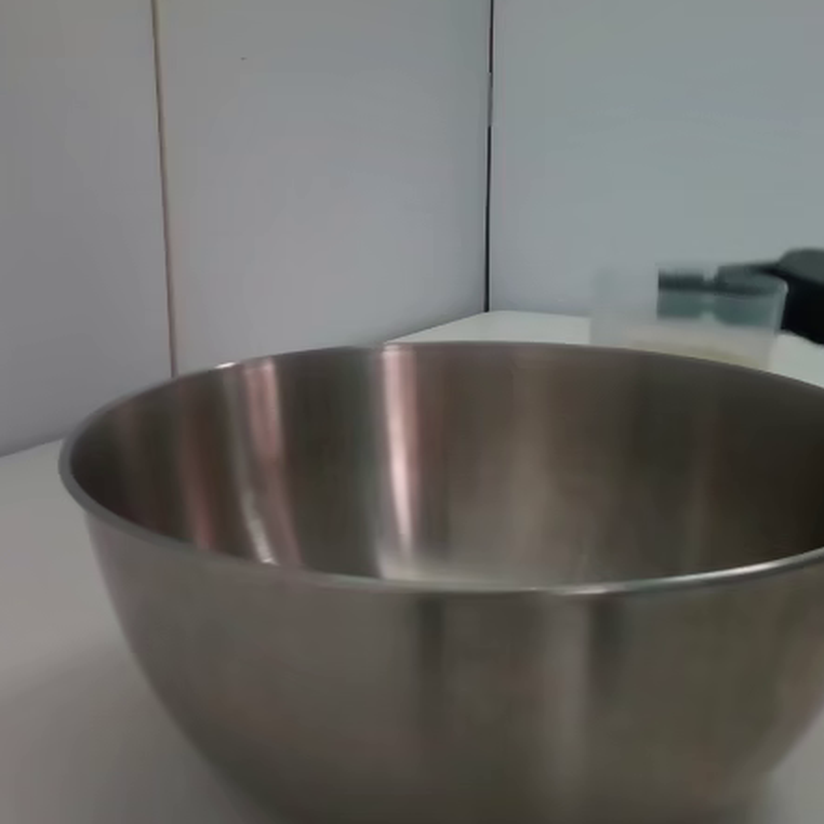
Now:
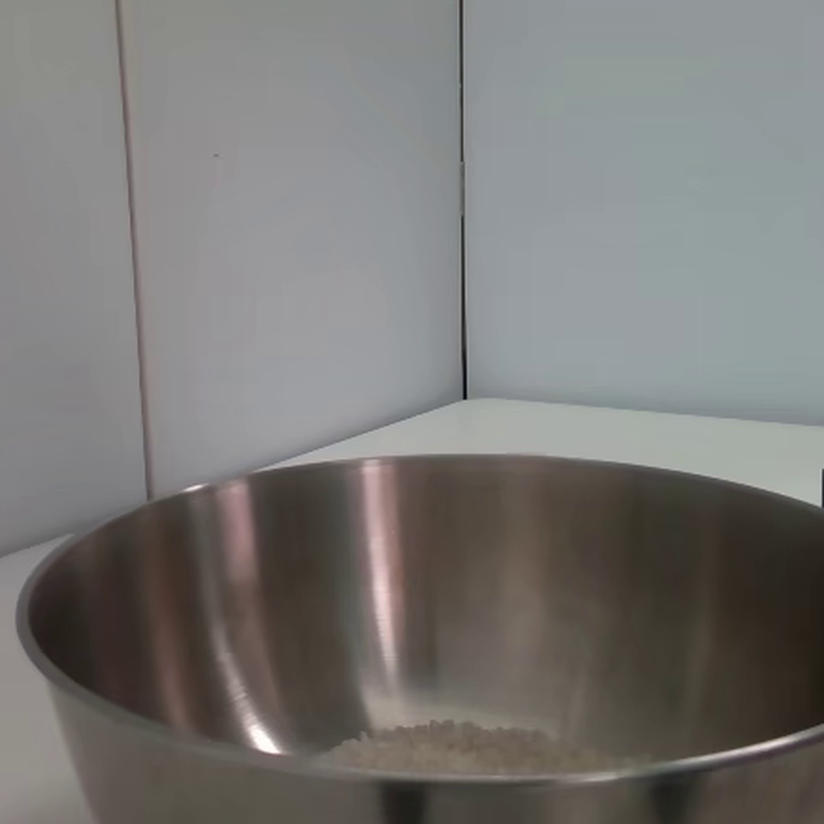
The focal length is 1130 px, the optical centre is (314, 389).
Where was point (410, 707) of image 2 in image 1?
[423, 574]
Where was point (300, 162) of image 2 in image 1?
[327, 65]
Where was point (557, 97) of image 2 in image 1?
[586, 4]
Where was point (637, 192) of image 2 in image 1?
[663, 102]
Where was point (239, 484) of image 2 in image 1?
[266, 364]
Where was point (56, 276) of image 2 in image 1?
[87, 171]
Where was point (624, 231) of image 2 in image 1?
[648, 142]
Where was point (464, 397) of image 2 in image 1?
[485, 309]
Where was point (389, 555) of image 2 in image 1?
[407, 435]
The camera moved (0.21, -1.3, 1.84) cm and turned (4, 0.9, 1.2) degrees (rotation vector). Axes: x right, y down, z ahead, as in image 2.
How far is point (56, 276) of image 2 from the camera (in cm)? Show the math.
Same point in image 1: (87, 171)
Lens distortion: small
With the camera's turn undone = (87, 171) rotated by (-4, -0.9, -1.2) degrees = (67, 256)
Parallax in y = 256 − 276 = -20 px
Pixels from centre = 256 − 389 = -133 px
Depth = (focal length × move down − pixels from centre × move ahead) ÷ parallax = (1130 × (-1.3) − (-133) × 1.84) ÷ (-20) = (-1469 − (-244.72)) ÷ (-20) = -1224.28 ÷ (-20) = 61.2 cm
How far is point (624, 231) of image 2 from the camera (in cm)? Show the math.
Same point in image 1: (648, 142)
Lens distortion: small
With the camera's turn undone = (648, 142) rotated by (-4, -0.9, -1.2) degrees = (620, 218)
Parallax in y = 218 − 231 = -13 px
Pixels from centre = 218 − 389 = -171 px
Depth = (focal length × move down − pixels from centre × move ahead) ÷ parallax = (1130 × (-1.3) − (-171) × 1.84) ÷ (-13) = (-1469 − (-314.64)) ÷ (-13) = -1154.36 ÷ (-13) = 88.8 cm
